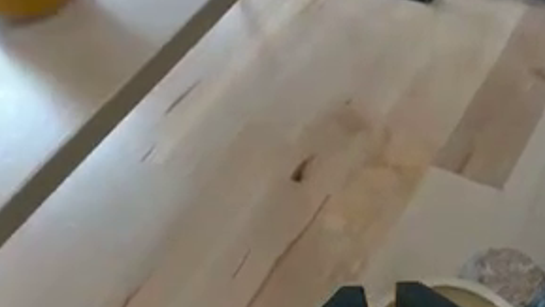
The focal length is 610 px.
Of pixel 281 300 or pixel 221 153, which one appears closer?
pixel 281 300

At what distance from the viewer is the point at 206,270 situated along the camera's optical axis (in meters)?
0.354

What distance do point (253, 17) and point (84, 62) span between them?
0.840 feet

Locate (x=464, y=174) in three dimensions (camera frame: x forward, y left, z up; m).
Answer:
(0.357, -0.115, -0.012)

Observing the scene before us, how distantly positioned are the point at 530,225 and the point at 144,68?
22.1cm

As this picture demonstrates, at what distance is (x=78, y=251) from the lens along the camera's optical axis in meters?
0.382

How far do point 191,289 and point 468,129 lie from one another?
19.5 cm

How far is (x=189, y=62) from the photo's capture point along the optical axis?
1.553ft

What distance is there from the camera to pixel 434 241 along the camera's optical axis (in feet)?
1.092

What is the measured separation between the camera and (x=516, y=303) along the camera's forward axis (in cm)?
23.9

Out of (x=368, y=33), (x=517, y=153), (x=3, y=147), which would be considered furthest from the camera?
(x=368, y=33)

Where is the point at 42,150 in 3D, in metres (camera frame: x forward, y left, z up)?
(0.227, 0.083, 0.001)

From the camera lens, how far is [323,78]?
43.4 cm

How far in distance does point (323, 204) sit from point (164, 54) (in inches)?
5.99

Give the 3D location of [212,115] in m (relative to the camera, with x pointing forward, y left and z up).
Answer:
(0.433, 0.041, 0.025)

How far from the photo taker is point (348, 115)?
16.00 inches

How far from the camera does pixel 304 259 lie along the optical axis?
13.57 inches

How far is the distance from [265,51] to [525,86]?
0.187 metres

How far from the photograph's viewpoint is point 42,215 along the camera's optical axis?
0.406 metres

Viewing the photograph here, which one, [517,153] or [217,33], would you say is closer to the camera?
[517,153]

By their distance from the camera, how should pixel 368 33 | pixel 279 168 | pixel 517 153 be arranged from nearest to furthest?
1. pixel 517 153
2. pixel 279 168
3. pixel 368 33

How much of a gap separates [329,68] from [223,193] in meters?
0.122

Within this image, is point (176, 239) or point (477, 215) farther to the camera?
point (176, 239)
